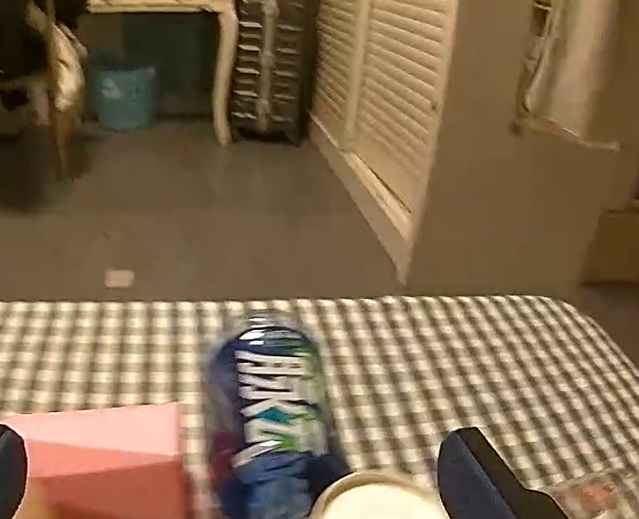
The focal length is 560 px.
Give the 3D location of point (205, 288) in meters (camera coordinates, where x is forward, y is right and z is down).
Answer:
(1.428, -0.293, 0.074)

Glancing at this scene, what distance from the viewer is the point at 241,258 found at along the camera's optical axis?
157.8cm

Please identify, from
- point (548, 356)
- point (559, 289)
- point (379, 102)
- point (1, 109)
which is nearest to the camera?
point (548, 356)

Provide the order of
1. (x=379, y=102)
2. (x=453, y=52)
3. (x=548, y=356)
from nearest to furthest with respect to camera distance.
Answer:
(x=548, y=356) → (x=453, y=52) → (x=379, y=102)

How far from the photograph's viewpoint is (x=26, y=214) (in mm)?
1627

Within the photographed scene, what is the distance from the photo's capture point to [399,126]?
1.667 metres

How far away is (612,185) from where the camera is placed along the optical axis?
5.036 feet

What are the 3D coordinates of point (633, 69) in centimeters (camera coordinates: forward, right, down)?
(128.2, 85.9, -50.3)

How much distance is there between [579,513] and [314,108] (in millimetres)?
2402

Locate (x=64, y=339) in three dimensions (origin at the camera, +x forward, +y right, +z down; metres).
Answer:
(0.374, -0.183, 0.058)

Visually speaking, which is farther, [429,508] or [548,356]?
[548,356]

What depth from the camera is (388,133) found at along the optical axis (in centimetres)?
175.7

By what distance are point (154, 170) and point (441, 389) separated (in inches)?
73.32

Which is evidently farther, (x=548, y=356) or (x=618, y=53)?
(x=618, y=53)

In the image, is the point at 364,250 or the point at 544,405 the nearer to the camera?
the point at 544,405

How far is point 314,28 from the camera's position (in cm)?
241.8

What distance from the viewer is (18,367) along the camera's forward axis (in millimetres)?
337

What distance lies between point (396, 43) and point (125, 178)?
106.1 cm

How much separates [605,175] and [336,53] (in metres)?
1.171

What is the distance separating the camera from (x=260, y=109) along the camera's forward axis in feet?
7.637

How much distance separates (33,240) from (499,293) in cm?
137.8

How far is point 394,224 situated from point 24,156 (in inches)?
58.75

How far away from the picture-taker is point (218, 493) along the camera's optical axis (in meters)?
0.248
